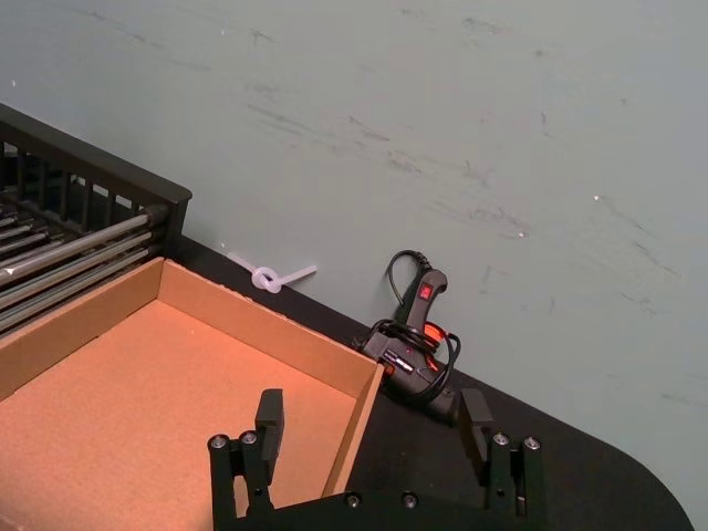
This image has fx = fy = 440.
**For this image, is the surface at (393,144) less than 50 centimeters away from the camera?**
yes

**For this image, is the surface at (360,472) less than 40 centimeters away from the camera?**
yes

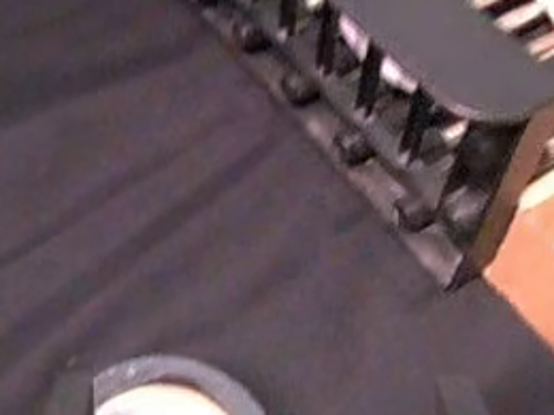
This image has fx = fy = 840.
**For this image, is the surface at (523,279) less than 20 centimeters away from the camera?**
no

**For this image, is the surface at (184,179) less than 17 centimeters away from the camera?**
no

